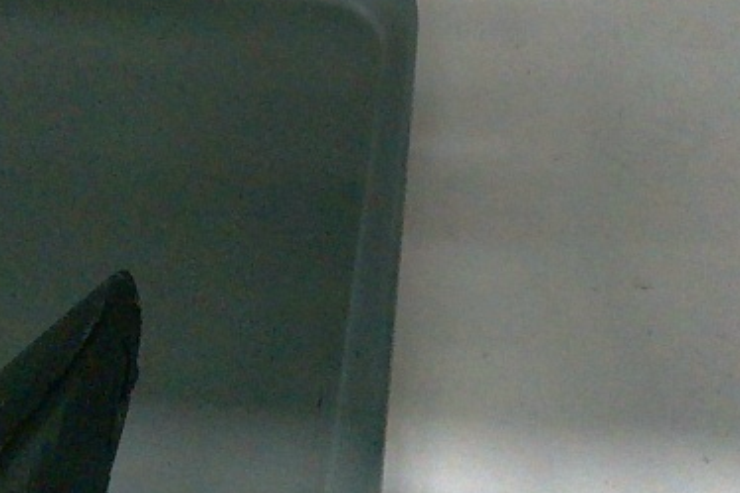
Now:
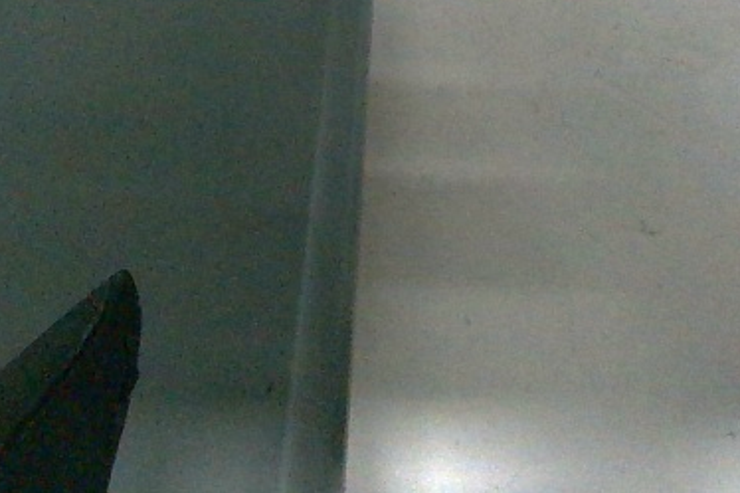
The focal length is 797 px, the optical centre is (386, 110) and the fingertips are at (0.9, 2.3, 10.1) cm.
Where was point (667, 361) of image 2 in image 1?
[654, 395]
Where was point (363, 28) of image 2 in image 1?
[405, 108]
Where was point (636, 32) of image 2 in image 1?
[636, 117]
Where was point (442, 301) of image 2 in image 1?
[462, 344]
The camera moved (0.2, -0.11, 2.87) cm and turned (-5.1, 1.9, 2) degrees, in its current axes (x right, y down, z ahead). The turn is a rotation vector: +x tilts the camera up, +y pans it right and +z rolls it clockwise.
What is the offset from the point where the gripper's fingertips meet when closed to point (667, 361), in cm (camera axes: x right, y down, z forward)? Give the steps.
In image 1: (654, 395)
Lens distortion: small
Without the rotation = (654, 395) rotated by (5.1, -1.9, -2) degrees = (626, 306)
Shift in y = 306 - 361 = -55 px
Pixels from centre = 306 - 110 = 196 px
Depth = (focal length · move down - pixels from centre · move ahead) / shift = (797 · (-0.11) - 196 · 2.87) / (-55) = (-87.67 - 562.52) / (-55) = -650.19 / (-55) = 11.8 cm
Right of the camera = (x - centre x) · depth / focal length = (667 - 386) · 11.8 / 797 = 4.2 cm
Down from the camera = (y - centre y) · depth / focal length = (361 - 110) · 11.8 / 797 = 3.7 cm
From the fingertips = (right, down, depth) - fingertips = (4.2, 3.7, 11.8) - (0.9, 2.3, 10.1) = (3.3, 1.4, 1.7) cm
Would the fingertips close on that exact spot? no
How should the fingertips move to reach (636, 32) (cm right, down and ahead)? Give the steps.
In image 1: (636, 117)
Lens distortion: small
Without the rotation = (636, 117) rotated by (5.1, -1.9, -2) degrees = (607, 38)
Shift in x = 607 - 636 = -29 px
Pixels from centre = 607 - 386 = 221 px
Depth = (focal length · move right - pixels from centre · move ahead) / shift = (797 · 0.2 - 221 · 2.87) / (-29) = (159.4 - 634.27) / (-29) = -474.87 / (-29) = 16.4 cm
Right of the camera = (x - centre x) · depth / focal length = (636 - 386) · 16.4 / 797 = 5.1 cm
Down from the camera = (y - centre y) · depth / focal length = (32 - 110) · 16.4 / 797 = -1.6 cm
From the fingertips = (right, down, depth) - fingertips = (5.1, -1.6, 16.4) - (0.9, 2.3, 10.1) = (4.2, -3.9, 6.3) cm
Would the fingertips close on that exact spot? no
